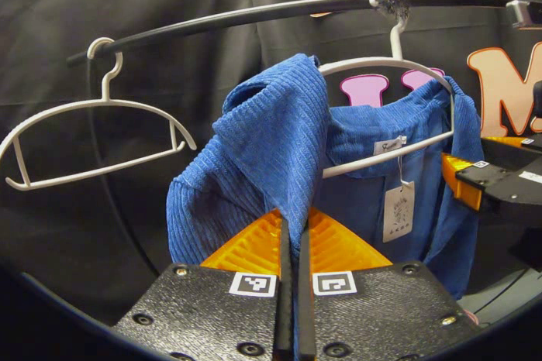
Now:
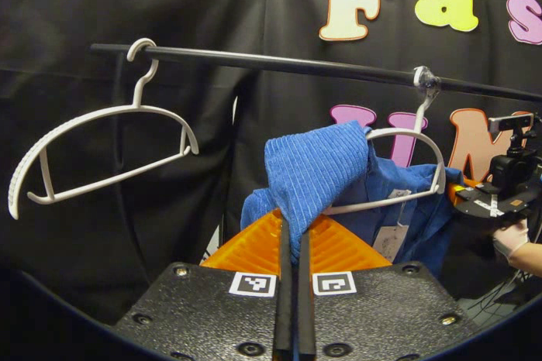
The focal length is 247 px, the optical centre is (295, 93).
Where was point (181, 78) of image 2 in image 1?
[182, 85]
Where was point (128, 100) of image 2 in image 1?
[99, 96]
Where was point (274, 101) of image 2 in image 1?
hidden
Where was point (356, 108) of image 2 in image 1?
[366, 78]
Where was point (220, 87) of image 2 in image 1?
[224, 88]
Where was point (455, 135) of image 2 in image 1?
[479, 82]
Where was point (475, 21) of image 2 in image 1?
out of view
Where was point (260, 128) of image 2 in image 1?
hidden
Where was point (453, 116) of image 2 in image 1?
[471, 60]
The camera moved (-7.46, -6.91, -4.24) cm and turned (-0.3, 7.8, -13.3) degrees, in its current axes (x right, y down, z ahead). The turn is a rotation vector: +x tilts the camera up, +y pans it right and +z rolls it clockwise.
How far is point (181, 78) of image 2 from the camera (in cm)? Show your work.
Match in image 1: (182, 85)
Lens distortion: too large to triangulate
Depth by eye ≈ 67.2 cm
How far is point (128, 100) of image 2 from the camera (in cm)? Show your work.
Match in image 1: (99, 96)
Lens distortion: too large to triangulate
Depth by eye ≈ 25.8 cm
